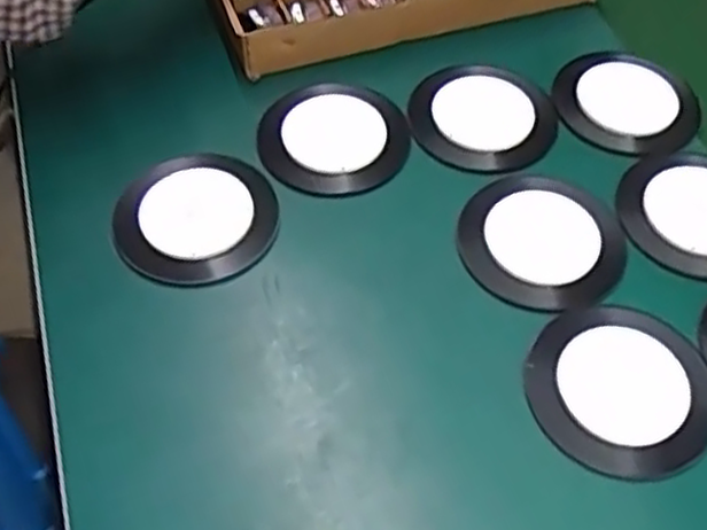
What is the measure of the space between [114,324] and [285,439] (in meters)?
0.125

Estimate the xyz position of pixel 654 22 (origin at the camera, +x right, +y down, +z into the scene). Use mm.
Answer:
(472, -381, 1302)

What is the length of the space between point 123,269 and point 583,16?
407mm

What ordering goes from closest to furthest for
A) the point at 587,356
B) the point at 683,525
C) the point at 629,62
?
the point at 683,525
the point at 587,356
the point at 629,62

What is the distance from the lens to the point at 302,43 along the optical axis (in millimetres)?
585

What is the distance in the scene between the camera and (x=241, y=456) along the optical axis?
435mm

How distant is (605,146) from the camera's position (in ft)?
1.874

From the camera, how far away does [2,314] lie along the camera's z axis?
725mm

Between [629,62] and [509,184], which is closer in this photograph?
[509,184]

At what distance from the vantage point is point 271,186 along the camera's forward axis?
1.780 feet

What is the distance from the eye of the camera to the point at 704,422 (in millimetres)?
443

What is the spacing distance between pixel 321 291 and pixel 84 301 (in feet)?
0.456

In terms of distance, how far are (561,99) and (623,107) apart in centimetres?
4.3

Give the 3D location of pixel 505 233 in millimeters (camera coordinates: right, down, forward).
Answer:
(94, -20, 516)

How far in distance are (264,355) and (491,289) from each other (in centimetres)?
13.9

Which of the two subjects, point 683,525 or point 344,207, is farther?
point 344,207

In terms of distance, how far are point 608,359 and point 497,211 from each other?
0.383 ft

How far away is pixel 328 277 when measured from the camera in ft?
1.641

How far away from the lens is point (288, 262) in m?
0.505

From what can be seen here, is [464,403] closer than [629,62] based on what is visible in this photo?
Yes

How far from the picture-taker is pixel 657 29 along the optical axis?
4.284ft

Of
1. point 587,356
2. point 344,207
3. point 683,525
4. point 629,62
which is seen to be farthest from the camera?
point 629,62

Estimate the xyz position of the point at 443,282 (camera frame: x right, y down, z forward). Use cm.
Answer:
(5.4, 1.0, 50.0)
